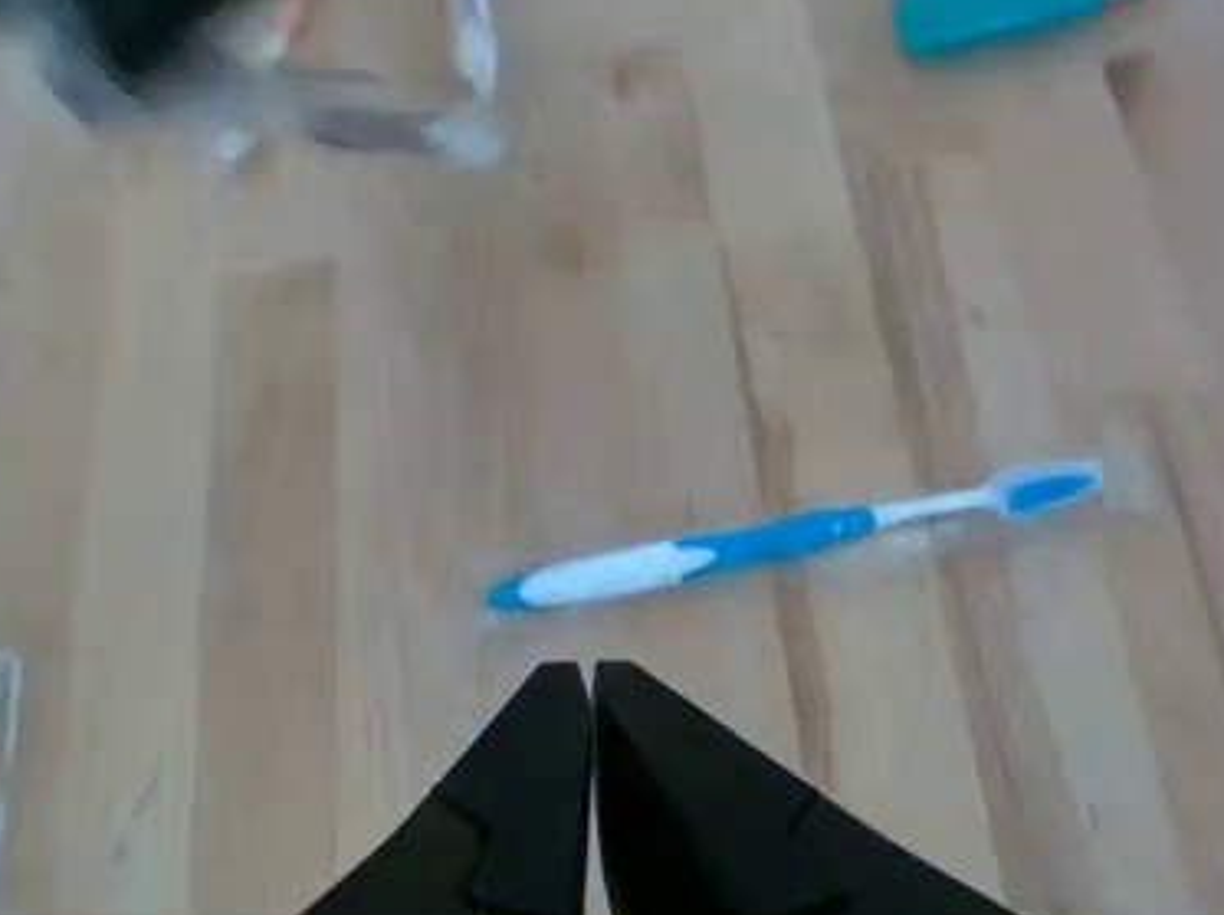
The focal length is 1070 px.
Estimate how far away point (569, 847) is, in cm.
6.7
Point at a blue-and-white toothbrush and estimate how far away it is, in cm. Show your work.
Pixel: (1032, 490)
Edge pixels: (491, 593), (1104, 478)
Size in the image = √((1104 − 491)² + (593 − 478)²) = 624 px
Real size ≈ 18.3 cm
Depth = focal length × real size ÷ size in the image = 1070 × 18.3 ÷ 624 = 31.4 cm
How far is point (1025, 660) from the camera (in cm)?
30.4
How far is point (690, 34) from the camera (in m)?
0.411
